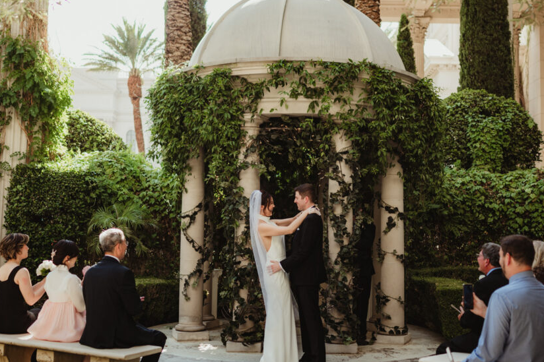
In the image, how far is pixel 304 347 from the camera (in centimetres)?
732

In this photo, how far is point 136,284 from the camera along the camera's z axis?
388 inches

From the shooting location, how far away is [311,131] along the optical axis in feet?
29.6

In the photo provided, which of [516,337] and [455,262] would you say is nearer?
[516,337]

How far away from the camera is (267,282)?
7.19m

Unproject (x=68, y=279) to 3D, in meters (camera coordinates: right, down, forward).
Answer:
(-2.20, 1.06, 6.18)

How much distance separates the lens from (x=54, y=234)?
1170cm

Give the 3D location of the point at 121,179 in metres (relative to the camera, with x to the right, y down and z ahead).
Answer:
(-3.29, -0.05, 12.40)

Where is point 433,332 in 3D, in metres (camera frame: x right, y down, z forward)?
(2.89, 2.72, 10.03)

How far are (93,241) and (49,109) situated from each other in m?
3.46

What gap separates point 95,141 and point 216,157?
38.4 feet

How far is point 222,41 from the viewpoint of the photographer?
892 centimetres

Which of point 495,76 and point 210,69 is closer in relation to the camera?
point 210,69

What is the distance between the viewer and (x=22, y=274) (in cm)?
641

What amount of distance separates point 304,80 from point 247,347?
3.97 meters

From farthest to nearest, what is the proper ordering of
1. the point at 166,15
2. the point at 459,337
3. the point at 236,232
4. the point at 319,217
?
1. the point at 166,15
2. the point at 236,232
3. the point at 319,217
4. the point at 459,337

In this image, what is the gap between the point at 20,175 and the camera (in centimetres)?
1225

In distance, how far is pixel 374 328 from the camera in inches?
381

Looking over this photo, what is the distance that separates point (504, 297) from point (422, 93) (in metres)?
5.34

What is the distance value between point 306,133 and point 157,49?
26375 mm

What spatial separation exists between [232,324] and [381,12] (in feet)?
89.8

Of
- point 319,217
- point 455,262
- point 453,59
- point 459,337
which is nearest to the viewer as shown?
point 459,337

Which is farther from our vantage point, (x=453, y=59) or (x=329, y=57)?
(x=453, y=59)
